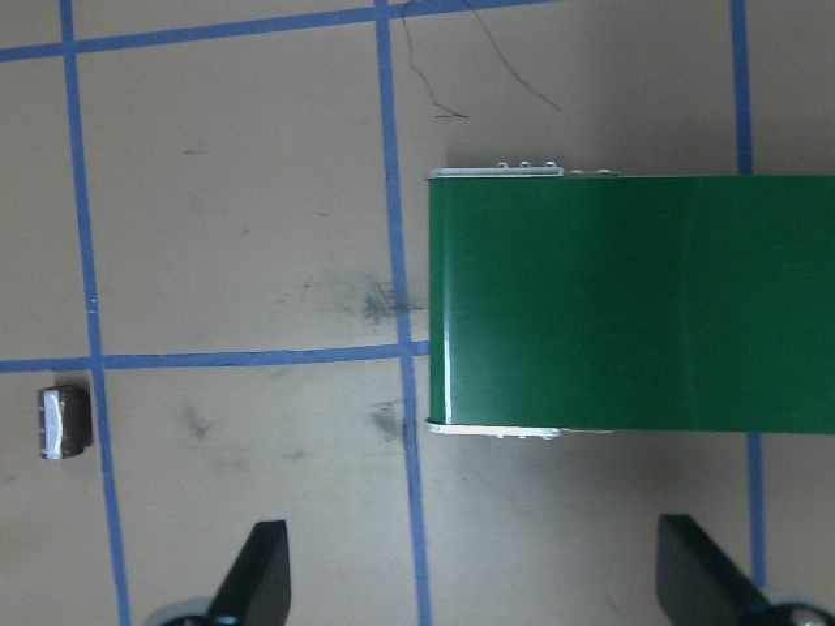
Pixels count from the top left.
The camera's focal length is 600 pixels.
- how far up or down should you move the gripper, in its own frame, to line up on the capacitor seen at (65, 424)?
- Down by 6 centimetres.
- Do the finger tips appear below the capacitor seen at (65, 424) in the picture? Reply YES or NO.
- YES.
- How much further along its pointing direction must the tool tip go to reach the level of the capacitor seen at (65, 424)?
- 29 centimetres.
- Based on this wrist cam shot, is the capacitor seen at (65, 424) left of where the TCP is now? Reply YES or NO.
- YES.
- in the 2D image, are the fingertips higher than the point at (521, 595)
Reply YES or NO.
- YES.
